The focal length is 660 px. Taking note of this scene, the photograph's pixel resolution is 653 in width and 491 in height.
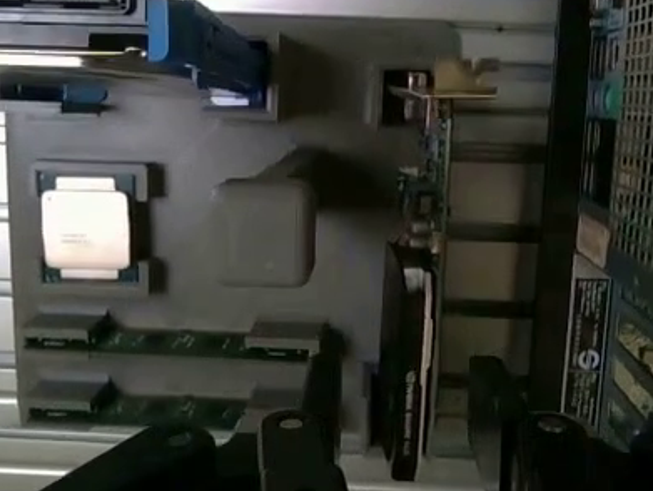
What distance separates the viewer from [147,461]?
97 millimetres

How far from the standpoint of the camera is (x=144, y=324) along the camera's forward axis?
1.127 ft

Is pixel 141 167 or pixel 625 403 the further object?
pixel 141 167

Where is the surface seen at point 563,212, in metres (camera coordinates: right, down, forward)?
(0.110, -0.015, 0.300)

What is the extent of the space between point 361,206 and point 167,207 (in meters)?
0.10

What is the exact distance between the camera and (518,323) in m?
0.33

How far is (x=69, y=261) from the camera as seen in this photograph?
32.3 cm

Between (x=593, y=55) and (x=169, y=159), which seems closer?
(x=593, y=55)

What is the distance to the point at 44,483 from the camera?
373 mm

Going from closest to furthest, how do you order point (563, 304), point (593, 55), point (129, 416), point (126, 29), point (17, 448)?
point (126, 29)
point (593, 55)
point (563, 304)
point (129, 416)
point (17, 448)

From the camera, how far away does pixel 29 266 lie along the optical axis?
0.34 m

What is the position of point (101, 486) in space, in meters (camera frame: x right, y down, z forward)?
(-0.030, 0.032, 0.090)

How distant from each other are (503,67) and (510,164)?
1.86 inches

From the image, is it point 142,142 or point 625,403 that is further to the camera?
point 142,142

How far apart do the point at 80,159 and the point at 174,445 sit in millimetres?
254

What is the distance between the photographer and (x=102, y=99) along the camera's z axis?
0.32 metres

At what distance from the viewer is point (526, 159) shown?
316mm

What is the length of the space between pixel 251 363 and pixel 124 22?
0.20 meters

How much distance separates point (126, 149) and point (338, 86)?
0.355ft

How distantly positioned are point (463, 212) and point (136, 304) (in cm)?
17.2

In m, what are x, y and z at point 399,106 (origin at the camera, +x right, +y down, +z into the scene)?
(0.033, -0.062, 0.286)

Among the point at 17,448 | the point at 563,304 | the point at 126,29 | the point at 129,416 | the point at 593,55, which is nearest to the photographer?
the point at 126,29

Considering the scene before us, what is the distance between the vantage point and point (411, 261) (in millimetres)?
250
